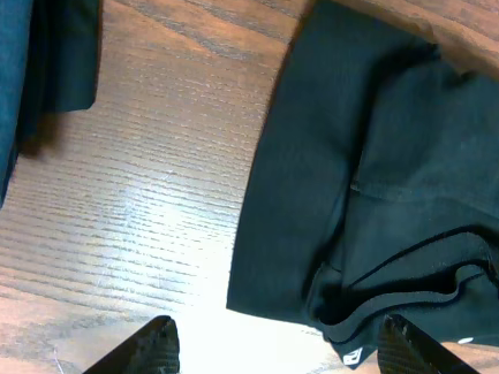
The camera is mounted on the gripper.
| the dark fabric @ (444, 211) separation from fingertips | 20.1 cm |
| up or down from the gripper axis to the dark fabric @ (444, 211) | down |
